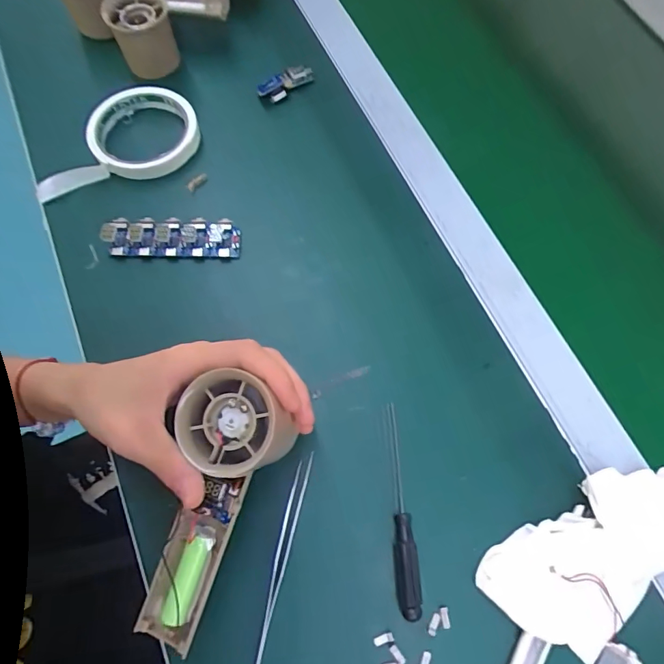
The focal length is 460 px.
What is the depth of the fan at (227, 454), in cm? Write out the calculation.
Edge pixels: (262, 380), (134, 630)
Real size across the view ≈ 16.5 cm
Size in the image = √((262 − 134)² + (630 − 380)²) = 281 px
Distance from the camera = focal length × real size / size in the image = 460 × 16.5 / 281 = 27.0 cm
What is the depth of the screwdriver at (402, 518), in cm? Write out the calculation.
Edge pixels: (388, 404), (411, 622)
Real size across the view ≈ 14.7 cm
Size in the image = √((411 − 388)² + (622 − 404)²) = 219 px
Distance from the camera = focal length × real size / size in the image = 460 × 14.7 / 219 = 30.9 cm
